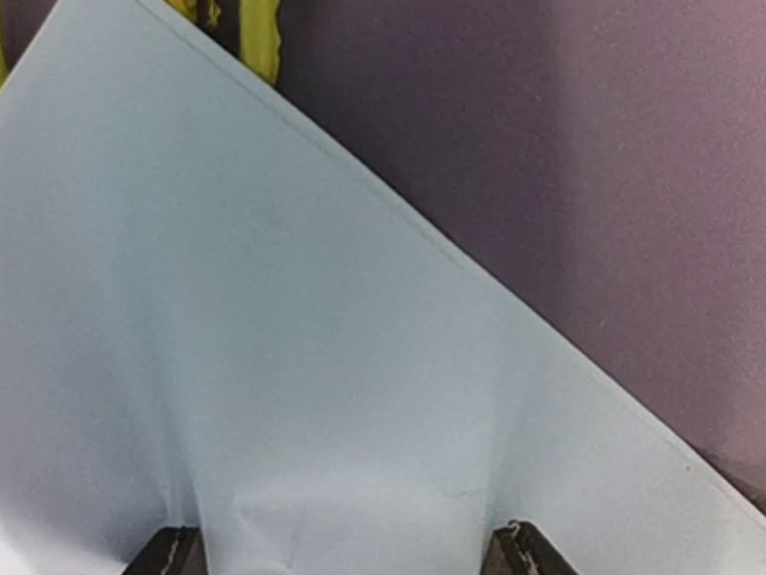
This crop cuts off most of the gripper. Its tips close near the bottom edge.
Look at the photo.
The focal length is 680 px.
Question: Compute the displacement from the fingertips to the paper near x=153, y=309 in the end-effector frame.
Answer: left by 1.1 in; up by 1.5 in; forward by 0.5 in

